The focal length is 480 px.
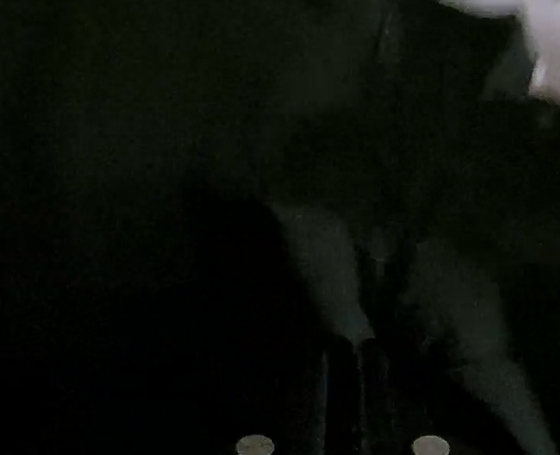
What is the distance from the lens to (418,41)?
322mm

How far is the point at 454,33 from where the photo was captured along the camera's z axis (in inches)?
12.84

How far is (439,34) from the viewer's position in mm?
326

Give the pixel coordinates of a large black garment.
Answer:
(23,170)

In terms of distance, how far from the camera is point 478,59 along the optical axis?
12.49 inches
